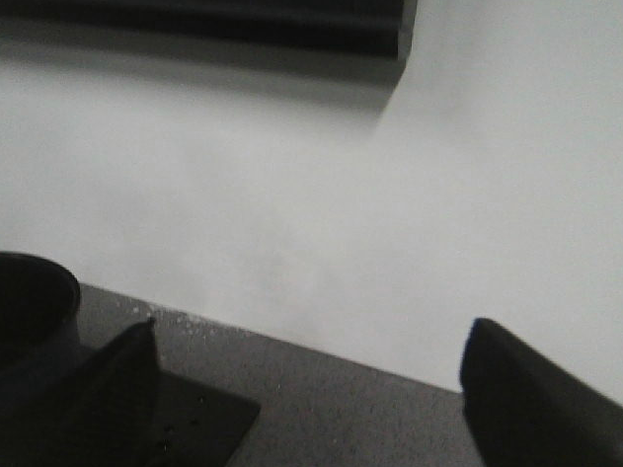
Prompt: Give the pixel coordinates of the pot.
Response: (x=27, y=304)

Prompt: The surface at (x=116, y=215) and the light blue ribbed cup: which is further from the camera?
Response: not in view

